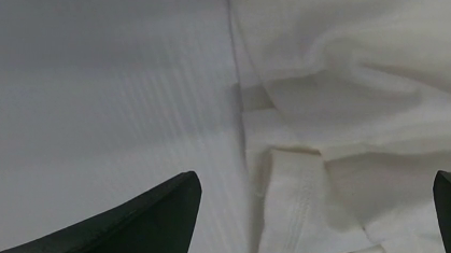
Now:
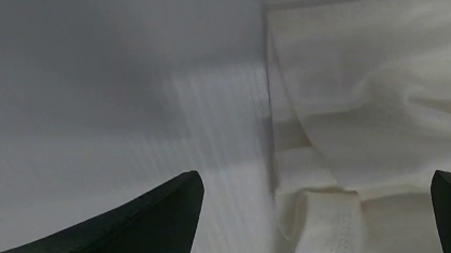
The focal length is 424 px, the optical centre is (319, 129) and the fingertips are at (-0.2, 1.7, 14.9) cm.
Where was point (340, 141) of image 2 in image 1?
[300, 103]
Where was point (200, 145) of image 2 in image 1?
[178, 111]
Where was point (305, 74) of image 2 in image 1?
[265, 44]
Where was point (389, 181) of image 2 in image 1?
[346, 139]
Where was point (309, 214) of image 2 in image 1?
[275, 169]
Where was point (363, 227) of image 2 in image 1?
[325, 183]
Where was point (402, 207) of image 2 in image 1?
[360, 164]
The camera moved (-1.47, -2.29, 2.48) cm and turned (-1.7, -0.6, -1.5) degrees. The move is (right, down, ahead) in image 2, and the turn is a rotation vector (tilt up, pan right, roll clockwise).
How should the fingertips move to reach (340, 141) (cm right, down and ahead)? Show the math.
In image 1: (300, 103)
Lens distortion: small
With the camera's turn undone = (300, 103) rotated by (1.7, 0.6, 1.5) degrees = (305, 90)
Parallax in y = 90 − 141 = -51 px
Pixels from centre = 90 − 129 = -39 px
Depth = (focal length × move down − pixels from centre × move ahead) ÷ parallax = (424 × (-2.29) − (-39) × 2.48) ÷ (-51) = (-970.96 − (-96.72)) ÷ (-51) = -874.24 ÷ (-51) = 17.1 cm
Right of the camera = (x − centre x) × depth ÷ focal length = (340 − 319) × 17.1 ÷ 424 = 0.8 cm
Down from the camera = (y − centre y) × depth ÷ focal length = (141 − 129) × 17.1 ÷ 424 = 0.5 cm
From the fingertips = (right, down, depth) − fingertips = (0.8, 0.5, 17.1) − (-0.2, 1.7, 14.9) = (1.0, -1.2, 2.2) cm
Would closing now pinch that exact spot? no
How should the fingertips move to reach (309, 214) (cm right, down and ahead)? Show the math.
In image 1: (275, 169)
Lens distortion: small
With the camera's turn undone = (275, 169) rotated by (1.7, 0.6, 1.5) degrees = (279, 155)
Parallax in y = 155 − 214 = -59 px
Pixels from centre = 155 − 129 = 26 px
Depth = (focal length × move down − pixels from centre × move ahead) ÷ parallax = (424 × (-2.29) − 26 × 2.48) ÷ (-59) = (-970.96 − 64.48) ÷ (-59) = -1035.44 ÷ (-59) = 17.5 cm
Right of the camera = (x − centre x) × depth ÷ focal length = (309 − 319) × 17.5 ÷ 424 = -0.4 cm
Down from the camera = (y − centre y) × depth ÷ focal length = (214 − 129) × 17.5 ÷ 424 = 3.5 cm
From the fingertips = (right, down, depth) − fingertips = (-0.4, 3.5, 17.5) − (-0.2, 1.7, 14.9) = (-0.2, 1.8, 2.6) cm
Would closing now pinch that exact spot? no
